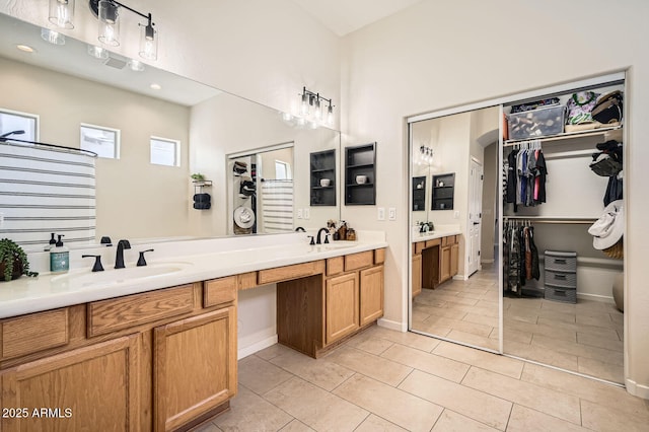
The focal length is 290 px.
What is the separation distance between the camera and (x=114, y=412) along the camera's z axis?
4.05 feet

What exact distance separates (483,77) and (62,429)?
3298mm

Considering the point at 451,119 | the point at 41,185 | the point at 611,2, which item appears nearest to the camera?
the point at 41,185

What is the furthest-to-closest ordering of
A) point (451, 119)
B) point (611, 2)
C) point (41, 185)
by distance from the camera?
1. point (451, 119)
2. point (611, 2)
3. point (41, 185)

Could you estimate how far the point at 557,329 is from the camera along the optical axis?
2.80 meters

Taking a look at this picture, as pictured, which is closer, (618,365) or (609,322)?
(618,365)

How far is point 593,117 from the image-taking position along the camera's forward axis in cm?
231

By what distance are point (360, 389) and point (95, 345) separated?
5.01ft

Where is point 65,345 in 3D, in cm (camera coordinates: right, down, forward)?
(-99, 49, 112)

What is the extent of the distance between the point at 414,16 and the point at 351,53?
0.73 m

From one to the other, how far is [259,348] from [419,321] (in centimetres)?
160

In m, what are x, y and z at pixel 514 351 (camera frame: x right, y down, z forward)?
(1.60, 1.14, 2.48)

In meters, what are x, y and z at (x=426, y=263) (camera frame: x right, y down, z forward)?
(1.10, 0.51, 3.17)

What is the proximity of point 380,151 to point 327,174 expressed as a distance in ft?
2.07

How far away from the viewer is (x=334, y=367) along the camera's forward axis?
2.24 meters

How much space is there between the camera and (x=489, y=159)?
261cm

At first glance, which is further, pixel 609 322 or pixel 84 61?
pixel 609 322

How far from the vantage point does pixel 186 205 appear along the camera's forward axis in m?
2.10

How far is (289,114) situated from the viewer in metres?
2.83

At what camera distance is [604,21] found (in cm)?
195

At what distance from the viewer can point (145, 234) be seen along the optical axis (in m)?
1.89

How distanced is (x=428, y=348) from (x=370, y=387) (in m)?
0.85

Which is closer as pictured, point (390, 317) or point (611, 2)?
point (611, 2)
